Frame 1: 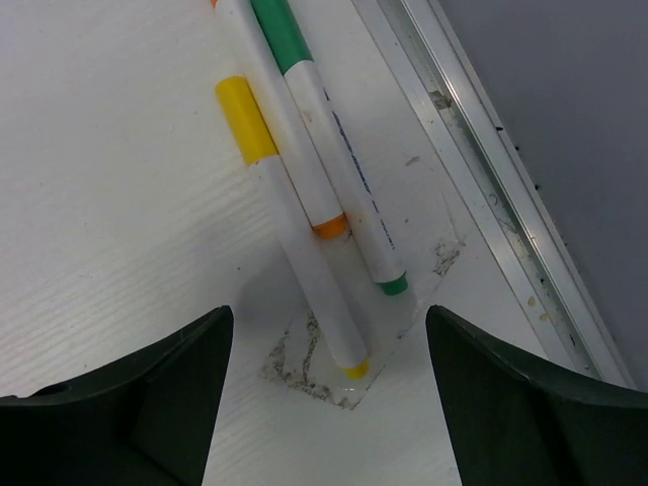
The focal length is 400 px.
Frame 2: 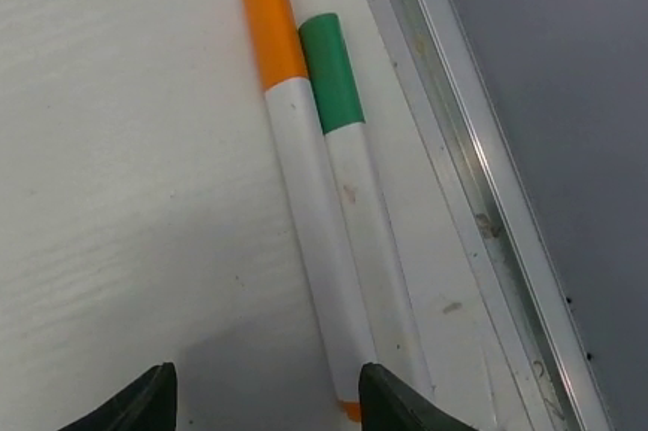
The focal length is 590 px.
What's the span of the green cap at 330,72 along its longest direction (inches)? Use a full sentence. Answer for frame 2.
Tip to tip, the green cap at 330,72 measures about 1.2 inches.

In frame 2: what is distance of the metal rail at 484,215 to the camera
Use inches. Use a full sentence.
Looking through the camera, the metal rail at 484,215 is about 7.8 inches away.

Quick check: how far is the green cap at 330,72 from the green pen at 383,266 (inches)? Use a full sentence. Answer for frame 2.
The 3D distance between the green cap at 330,72 and the green pen at 383,266 comes to 2.1 inches.

